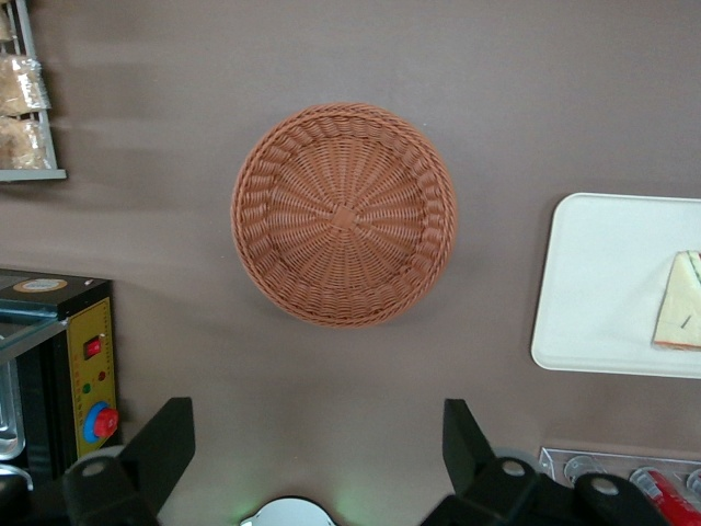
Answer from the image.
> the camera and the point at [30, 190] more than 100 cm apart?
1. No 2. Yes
1.
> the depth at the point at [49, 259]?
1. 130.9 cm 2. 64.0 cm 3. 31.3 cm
2.
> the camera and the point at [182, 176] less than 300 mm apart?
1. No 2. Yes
1.
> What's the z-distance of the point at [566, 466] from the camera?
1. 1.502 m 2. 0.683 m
2.
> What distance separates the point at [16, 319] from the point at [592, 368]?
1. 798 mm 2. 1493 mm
1.
